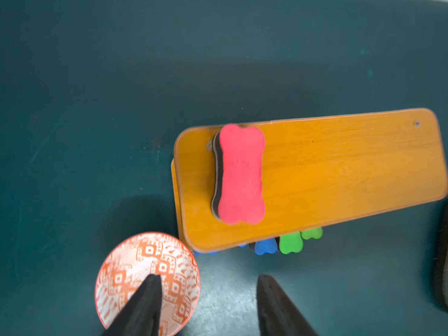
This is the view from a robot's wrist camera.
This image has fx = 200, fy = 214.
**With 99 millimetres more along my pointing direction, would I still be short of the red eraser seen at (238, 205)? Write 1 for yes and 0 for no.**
0

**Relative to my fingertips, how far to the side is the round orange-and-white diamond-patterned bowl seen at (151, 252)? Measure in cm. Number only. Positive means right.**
-7.9

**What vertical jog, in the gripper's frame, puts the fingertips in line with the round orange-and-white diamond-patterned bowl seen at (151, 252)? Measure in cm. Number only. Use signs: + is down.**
12.7

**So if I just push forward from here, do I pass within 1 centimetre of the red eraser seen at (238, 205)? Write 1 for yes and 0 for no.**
0

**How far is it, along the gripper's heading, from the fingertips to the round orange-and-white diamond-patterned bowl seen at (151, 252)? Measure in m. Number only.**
0.137

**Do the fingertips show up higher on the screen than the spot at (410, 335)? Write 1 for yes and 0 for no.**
1

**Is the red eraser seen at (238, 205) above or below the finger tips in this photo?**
above

